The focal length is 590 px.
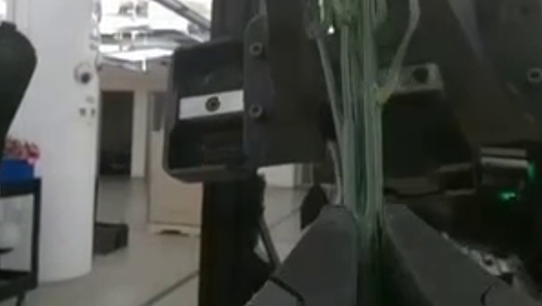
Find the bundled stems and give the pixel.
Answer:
(350, 13)

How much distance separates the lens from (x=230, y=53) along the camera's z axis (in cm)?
23.5

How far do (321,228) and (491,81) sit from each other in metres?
0.092

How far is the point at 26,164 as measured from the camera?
366.8 cm

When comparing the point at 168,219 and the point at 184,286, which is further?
the point at 168,219

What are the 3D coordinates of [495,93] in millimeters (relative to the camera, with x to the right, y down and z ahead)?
(65, -17, 164)

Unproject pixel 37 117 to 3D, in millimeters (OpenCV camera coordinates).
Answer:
(-1499, -233, 3882)

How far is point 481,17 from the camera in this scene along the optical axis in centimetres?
16.5

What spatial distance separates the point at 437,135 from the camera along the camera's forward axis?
20.9cm

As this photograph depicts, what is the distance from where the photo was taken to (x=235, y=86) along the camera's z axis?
0.766ft

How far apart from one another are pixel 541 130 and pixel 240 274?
0.325 meters

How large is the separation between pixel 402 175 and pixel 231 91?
0.073 metres

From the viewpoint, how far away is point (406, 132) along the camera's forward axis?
0.211 meters

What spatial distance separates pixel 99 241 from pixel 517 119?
193.33 inches

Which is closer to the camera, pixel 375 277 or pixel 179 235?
pixel 375 277

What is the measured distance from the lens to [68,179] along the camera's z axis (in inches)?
159.60

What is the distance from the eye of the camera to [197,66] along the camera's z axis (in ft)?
0.789

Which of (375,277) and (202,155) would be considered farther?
(202,155)
